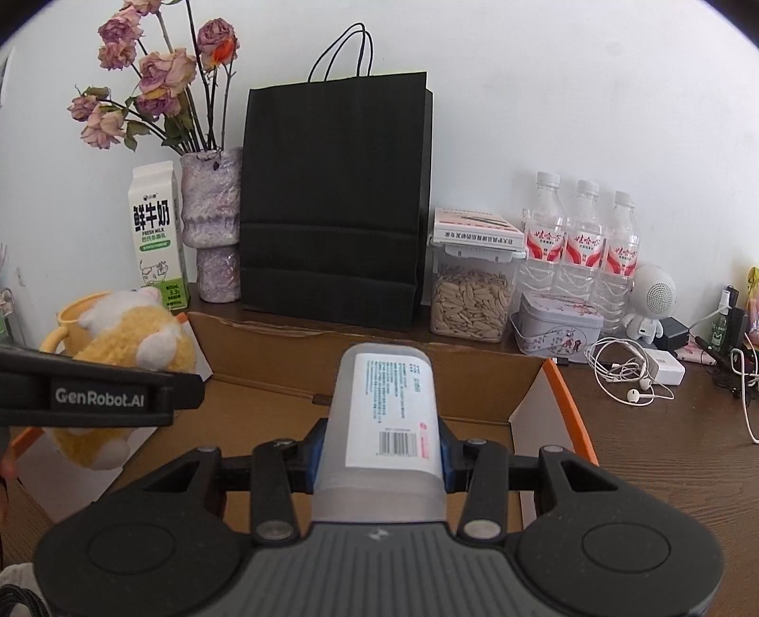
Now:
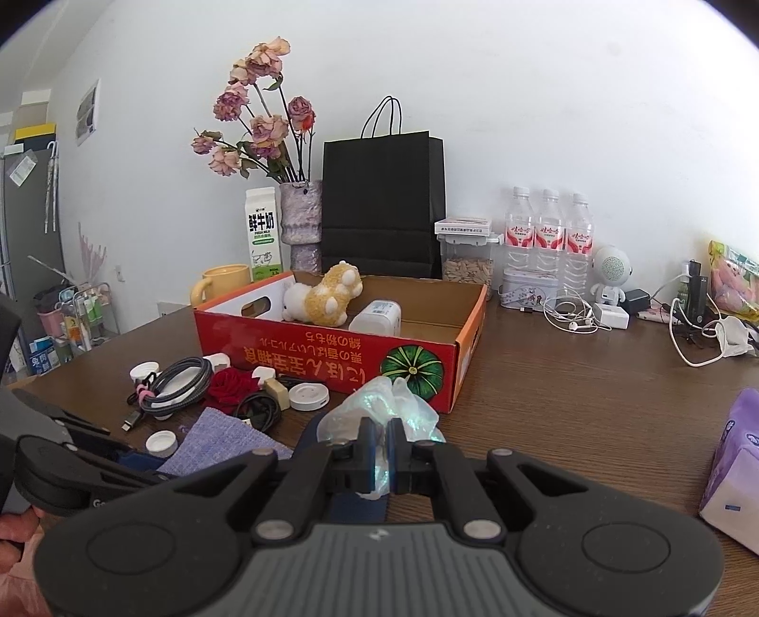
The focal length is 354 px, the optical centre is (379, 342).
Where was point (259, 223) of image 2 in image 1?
[148, 218]
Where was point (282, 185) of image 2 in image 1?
[183, 157]
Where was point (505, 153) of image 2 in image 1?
[526, 122]
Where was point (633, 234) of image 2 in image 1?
[675, 251]
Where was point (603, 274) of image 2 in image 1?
[645, 304]
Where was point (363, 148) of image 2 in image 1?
[312, 98]
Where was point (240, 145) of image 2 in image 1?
[130, 102]
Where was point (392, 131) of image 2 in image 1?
[359, 73]
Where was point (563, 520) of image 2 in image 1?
on the gripper
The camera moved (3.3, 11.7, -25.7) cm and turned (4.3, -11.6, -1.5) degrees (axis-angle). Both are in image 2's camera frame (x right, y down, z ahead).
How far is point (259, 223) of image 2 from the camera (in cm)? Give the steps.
Match in image 1: (148, 218)
Lens distortion: too large to triangulate
Depth ≈ 74.4 cm
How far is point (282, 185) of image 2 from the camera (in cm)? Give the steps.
Match in image 1: (183, 157)
Lens distortion: too large to triangulate
Depth ≈ 73.4 cm
